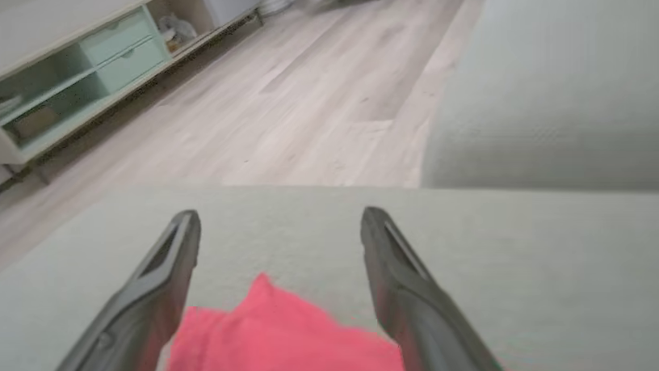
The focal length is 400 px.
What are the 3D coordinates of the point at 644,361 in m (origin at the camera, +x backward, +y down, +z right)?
(-0.179, 0.074, 0.131)

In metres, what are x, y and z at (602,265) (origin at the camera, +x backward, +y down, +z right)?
(-0.229, 0.043, 0.144)

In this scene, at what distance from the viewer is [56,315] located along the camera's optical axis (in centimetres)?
31.3

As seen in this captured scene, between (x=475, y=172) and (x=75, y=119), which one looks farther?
(x=75, y=119)

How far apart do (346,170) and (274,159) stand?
269 millimetres

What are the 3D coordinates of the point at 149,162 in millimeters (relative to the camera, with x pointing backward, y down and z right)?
(-1474, -89, -696)

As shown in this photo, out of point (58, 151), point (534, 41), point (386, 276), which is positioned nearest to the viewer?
point (386, 276)

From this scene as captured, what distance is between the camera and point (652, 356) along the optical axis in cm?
18.0

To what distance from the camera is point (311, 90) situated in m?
1.560

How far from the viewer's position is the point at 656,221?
0.252m

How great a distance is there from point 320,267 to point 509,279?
0.114 m

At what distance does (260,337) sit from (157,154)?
1.519m

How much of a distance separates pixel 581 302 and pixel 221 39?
3072mm

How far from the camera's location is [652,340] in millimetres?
186

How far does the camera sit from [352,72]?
62.35 inches

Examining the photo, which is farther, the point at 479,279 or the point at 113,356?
the point at 479,279

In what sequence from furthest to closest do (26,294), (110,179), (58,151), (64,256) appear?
(58,151), (110,179), (64,256), (26,294)

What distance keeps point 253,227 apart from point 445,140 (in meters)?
0.253

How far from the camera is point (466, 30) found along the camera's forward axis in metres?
1.561

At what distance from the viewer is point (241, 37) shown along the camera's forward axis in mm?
2725

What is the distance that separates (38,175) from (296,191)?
6.086 ft

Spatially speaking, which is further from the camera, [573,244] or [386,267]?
[573,244]

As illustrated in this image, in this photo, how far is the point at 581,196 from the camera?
292 mm
